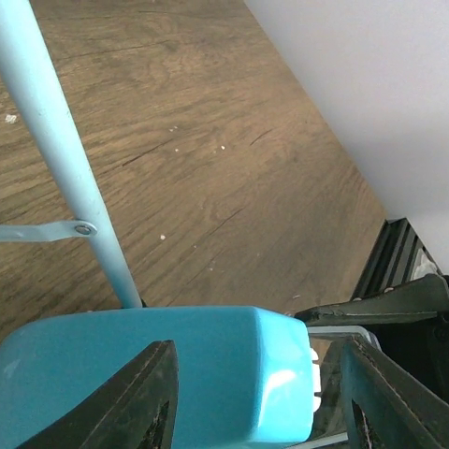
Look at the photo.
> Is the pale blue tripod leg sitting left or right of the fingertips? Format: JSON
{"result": "left"}
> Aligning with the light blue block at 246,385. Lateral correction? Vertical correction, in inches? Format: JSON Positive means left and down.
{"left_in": 0.1, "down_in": 0.6}
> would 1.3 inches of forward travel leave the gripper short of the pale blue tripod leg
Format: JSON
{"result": false}
